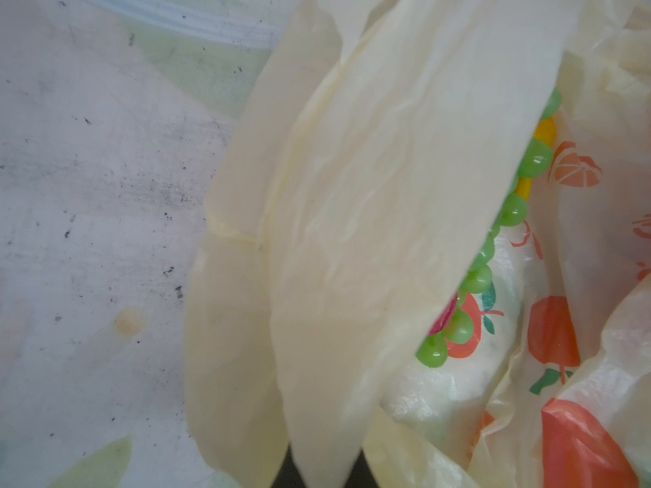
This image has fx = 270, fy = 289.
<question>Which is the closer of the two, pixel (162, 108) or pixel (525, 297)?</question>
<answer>pixel (162, 108)</answer>
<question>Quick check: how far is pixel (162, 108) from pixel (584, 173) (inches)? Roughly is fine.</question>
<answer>10 inches</answer>
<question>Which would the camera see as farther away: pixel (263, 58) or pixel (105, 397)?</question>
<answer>pixel (263, 58)</answer>
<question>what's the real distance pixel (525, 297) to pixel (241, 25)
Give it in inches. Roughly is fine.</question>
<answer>10 inches</answer>
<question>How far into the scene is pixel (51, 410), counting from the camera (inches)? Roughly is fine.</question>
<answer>5 inches</answer>
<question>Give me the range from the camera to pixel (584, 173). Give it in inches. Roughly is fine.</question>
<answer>7 inches</answer>
